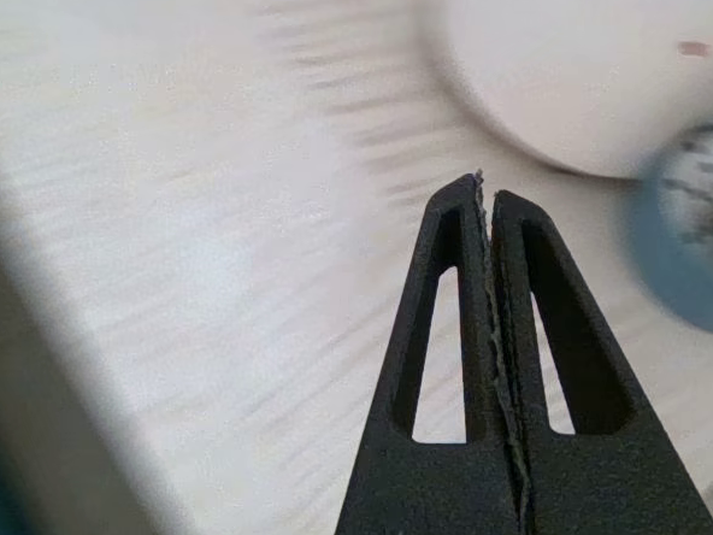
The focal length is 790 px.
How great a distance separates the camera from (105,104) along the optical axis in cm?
45.2

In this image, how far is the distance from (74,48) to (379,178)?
0.638 feet

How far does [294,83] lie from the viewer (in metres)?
0.49

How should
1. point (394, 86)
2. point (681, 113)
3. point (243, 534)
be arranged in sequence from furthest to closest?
point (394, 86)
point (681, 113)
point (243, 534)

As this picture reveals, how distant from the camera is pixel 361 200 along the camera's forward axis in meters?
0.46

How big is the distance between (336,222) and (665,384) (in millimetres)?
211

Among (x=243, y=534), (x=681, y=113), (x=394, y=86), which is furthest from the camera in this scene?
(x=394, y=86)

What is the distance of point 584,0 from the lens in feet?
1.27

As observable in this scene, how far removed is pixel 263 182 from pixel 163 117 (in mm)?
70

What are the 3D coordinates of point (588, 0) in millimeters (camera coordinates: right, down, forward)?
(117, -135, 385)

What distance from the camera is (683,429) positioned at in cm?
43.5

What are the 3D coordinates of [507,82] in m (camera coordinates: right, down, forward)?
(0.090, -0.110, 0.457)

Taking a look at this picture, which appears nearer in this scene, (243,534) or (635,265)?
(243,534)

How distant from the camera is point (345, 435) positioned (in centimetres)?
39.4

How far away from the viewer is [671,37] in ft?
1.23

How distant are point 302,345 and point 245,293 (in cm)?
4.1

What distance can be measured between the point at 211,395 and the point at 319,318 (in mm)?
69

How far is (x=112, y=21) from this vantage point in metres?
0.48

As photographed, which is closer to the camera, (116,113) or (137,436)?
(137,436)

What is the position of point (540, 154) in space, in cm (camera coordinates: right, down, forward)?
(11.4, -7.0, 47.8)

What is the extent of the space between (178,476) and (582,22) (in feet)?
0.98

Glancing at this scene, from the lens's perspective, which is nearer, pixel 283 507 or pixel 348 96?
pixel 283 507

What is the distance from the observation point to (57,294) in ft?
1.29
